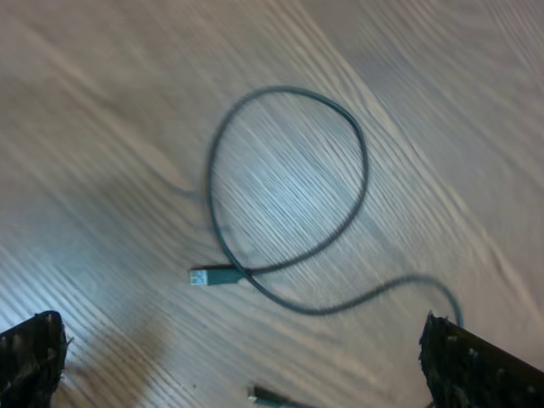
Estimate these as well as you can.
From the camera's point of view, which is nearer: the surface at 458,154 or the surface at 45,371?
The surface at 45,371.
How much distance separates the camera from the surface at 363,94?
31.0 cm.
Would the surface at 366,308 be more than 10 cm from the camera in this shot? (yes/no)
Yes.
